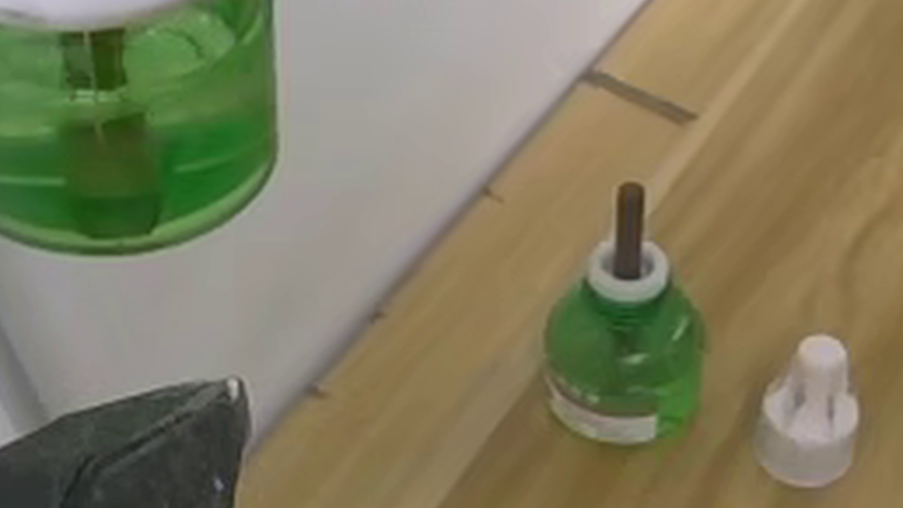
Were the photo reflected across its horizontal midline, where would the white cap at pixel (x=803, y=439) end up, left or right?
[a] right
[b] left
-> [a] right
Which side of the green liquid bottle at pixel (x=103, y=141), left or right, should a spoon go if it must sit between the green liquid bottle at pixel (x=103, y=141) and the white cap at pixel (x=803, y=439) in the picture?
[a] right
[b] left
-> [a] right
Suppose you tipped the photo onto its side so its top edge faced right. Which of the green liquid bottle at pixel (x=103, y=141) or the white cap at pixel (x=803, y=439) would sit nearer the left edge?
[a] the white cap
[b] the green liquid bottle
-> [a] the white cap
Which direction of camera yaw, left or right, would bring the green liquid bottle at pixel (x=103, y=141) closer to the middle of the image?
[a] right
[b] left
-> [b] left
